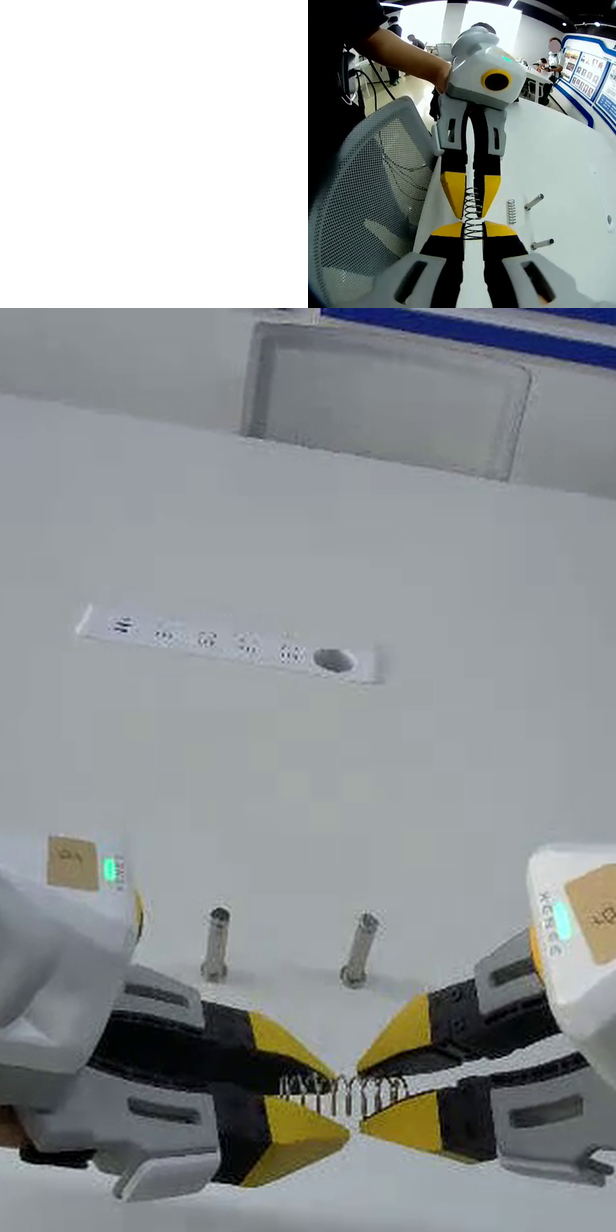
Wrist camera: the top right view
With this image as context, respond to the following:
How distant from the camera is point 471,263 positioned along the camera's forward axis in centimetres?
17.5

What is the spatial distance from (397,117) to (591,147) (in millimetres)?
831

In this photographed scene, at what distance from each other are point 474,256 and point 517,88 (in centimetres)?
25.6

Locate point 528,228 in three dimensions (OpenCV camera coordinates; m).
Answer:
(0.133, 0.152, 0.222)

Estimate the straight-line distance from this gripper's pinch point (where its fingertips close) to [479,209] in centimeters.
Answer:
1.3

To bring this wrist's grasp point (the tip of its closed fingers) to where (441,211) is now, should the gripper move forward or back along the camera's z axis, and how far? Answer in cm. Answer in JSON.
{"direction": "forward", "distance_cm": 11.6}

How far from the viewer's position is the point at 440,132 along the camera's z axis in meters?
0.131

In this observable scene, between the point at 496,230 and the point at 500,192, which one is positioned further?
the point at 500,192

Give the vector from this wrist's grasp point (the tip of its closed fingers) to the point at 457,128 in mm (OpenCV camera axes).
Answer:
(-20, -93, 15)

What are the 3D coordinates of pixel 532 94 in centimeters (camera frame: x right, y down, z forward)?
(123.1, -108.5, 202.8)

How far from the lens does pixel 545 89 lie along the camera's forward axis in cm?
190.1

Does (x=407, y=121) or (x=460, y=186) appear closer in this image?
(x=460, y=186)

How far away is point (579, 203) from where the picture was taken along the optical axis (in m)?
0.258

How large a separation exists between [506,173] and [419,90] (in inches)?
104.91

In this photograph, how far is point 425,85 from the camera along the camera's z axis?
2.629 m

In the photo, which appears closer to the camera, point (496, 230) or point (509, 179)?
point (496, 230)

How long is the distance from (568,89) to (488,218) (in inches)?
156.06

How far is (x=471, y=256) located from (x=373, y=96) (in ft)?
10.323

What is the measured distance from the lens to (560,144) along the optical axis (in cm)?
42.8

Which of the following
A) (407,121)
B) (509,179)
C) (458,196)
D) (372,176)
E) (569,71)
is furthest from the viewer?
(569,71)

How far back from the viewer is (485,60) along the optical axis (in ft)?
0.307

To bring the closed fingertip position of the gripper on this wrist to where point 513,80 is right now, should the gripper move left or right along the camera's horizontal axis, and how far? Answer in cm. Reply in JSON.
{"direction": "right", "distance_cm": 3.1}

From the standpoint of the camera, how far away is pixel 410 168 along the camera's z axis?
10.92 inches

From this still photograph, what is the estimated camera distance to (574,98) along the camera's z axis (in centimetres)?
221.8

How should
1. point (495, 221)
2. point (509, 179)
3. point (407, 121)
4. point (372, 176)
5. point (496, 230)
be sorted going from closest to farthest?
point (496, 230), point (372, 176), point (495, 221), point (407, 121), point (509, 179)

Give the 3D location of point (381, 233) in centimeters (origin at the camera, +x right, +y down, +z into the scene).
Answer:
(-14.8, 13.8, 18.0)

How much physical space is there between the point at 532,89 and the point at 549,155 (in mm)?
2108
